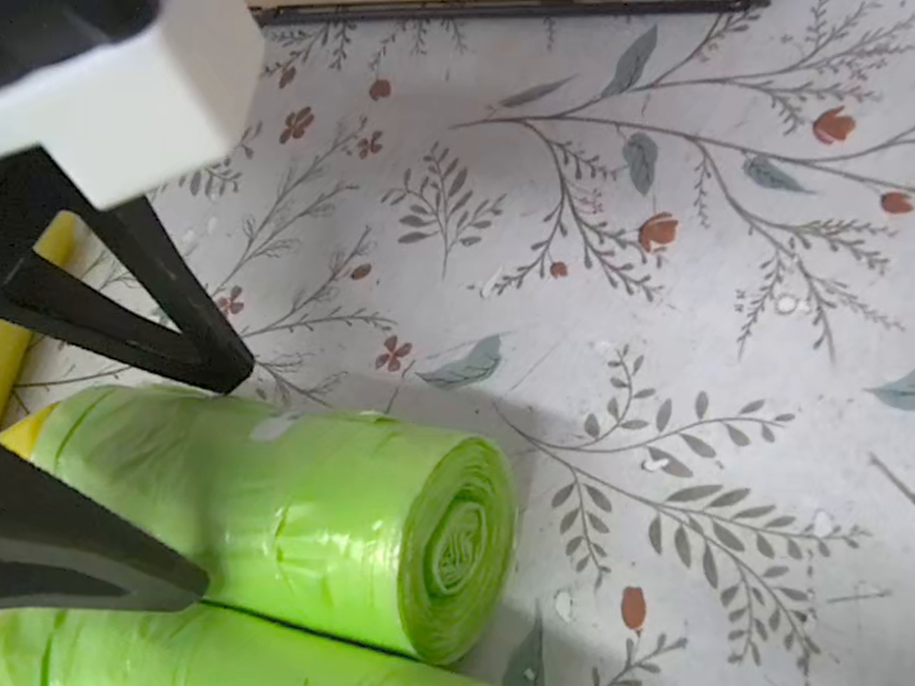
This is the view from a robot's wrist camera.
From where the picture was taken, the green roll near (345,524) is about 18.6 centimeters away.
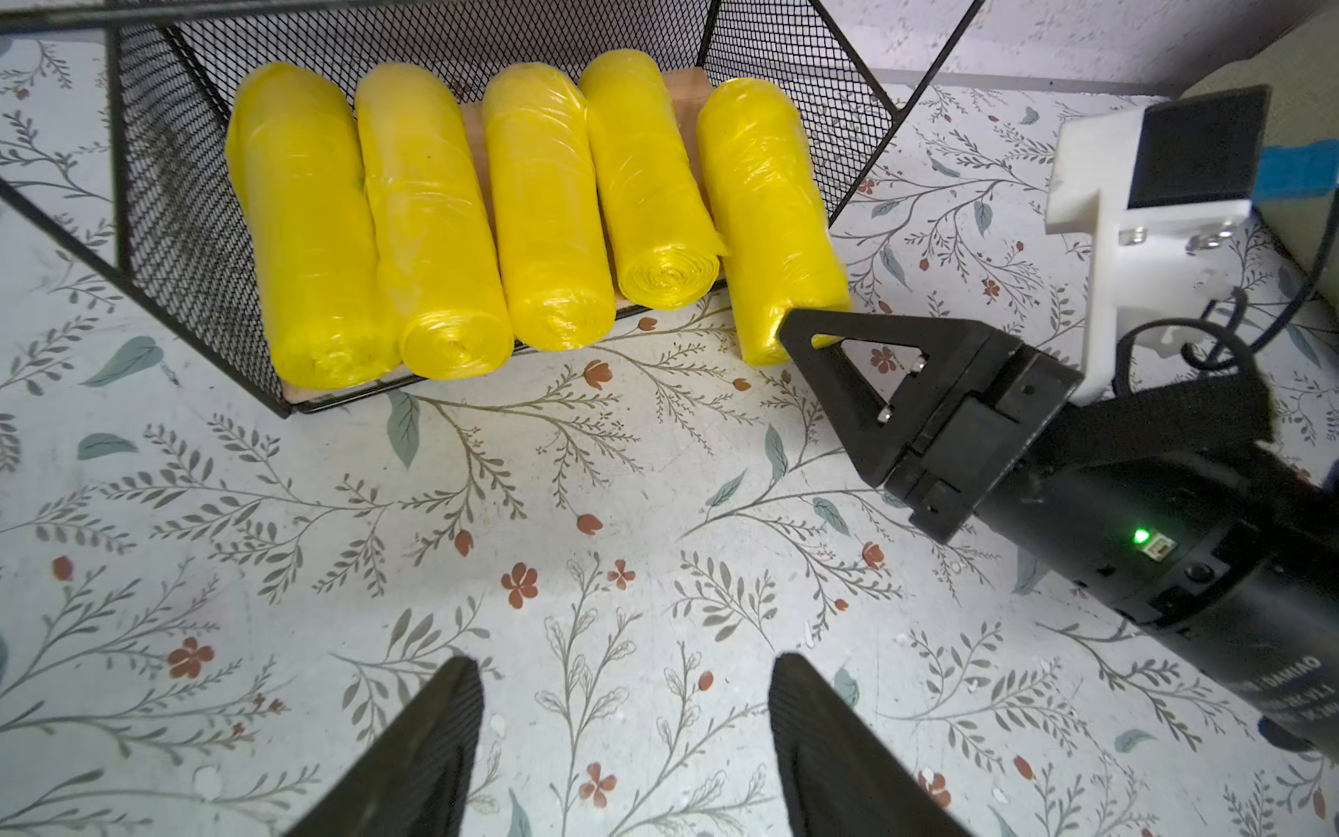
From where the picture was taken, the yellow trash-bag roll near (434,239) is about 18.5 centimeters away.
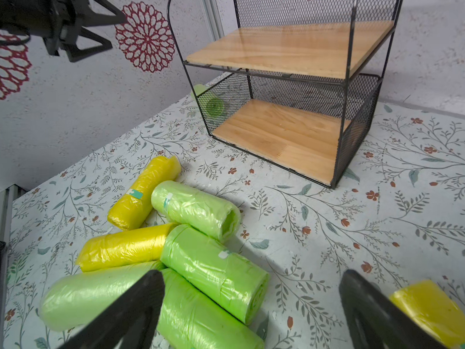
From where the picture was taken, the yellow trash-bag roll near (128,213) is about 30.7 centimeters away.
